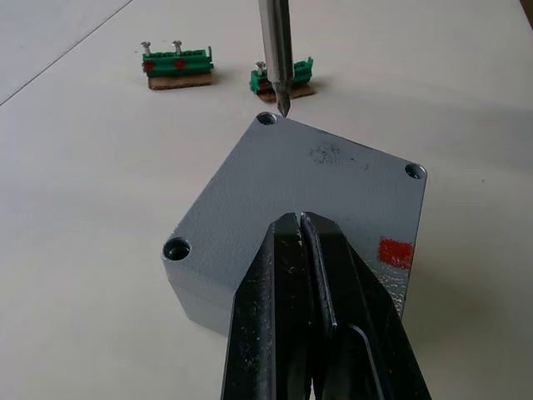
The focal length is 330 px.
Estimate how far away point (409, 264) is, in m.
0.100
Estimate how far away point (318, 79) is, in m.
0.245
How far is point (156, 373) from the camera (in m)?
0.124
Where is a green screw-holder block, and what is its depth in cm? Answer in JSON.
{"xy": [193, 62], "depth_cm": 22.7}
